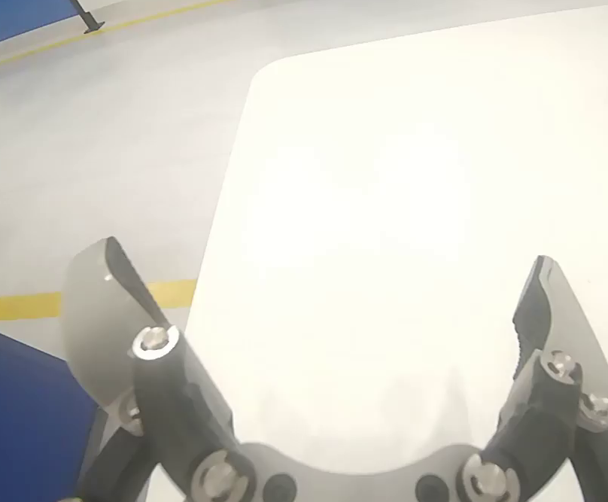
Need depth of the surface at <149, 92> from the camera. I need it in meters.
approximately 2.379 m
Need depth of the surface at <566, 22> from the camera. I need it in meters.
approximately 0.406 m
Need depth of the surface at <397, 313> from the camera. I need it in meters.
approximately 0.261 m
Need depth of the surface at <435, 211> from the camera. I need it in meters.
approximately 0.305 m
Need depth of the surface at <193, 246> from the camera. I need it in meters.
approximately 1.502 m
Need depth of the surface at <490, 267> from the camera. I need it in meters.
approximately 0.259 m
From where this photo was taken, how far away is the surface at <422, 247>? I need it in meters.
approximately 0.287 m
